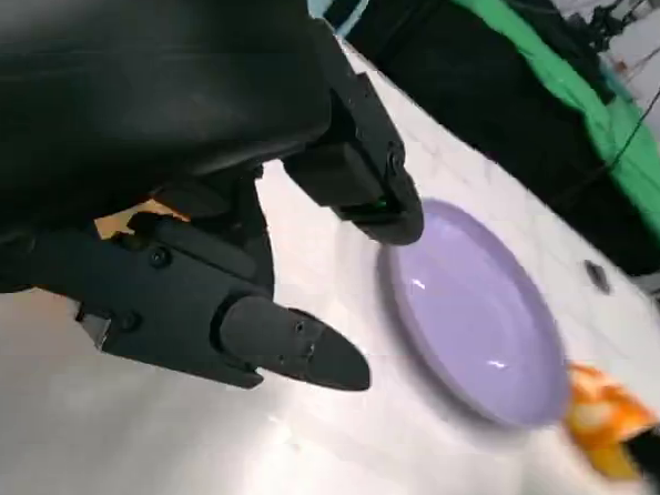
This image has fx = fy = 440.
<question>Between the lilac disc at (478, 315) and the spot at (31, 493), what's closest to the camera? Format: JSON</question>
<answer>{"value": "spot at (31, 493)"}</answer>
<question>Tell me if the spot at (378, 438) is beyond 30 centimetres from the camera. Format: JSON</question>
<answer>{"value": false}</answer>
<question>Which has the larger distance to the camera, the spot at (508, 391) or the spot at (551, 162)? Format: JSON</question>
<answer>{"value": "spot at (551, 162)"}</answer>
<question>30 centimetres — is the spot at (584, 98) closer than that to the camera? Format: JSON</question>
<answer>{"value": false}</answer>
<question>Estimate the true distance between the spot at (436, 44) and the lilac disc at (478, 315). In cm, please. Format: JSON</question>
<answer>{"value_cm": 53.8}</answer>
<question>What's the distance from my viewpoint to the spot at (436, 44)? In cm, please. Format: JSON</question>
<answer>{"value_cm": 72.2}</answer>
